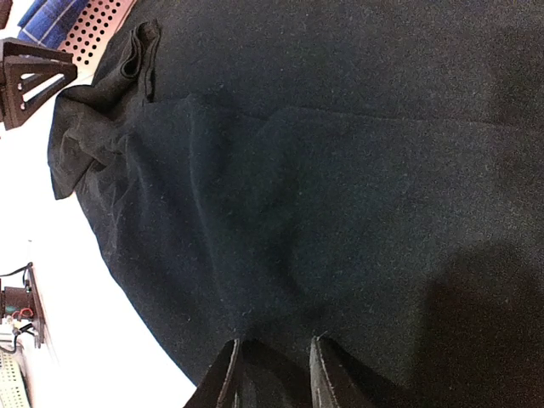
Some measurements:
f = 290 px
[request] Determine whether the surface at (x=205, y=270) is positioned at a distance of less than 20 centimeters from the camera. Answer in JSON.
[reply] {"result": true}
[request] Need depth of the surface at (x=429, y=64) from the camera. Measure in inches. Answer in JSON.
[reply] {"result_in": 3.5}
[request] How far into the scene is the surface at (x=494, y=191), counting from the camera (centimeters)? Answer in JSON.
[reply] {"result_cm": 7.1}
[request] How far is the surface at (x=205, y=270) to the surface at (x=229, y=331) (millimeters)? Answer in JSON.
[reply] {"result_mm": 32}
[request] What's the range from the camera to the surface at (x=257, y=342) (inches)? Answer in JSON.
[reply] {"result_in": 4.1}
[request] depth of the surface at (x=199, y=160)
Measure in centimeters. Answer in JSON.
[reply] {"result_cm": 14.6}
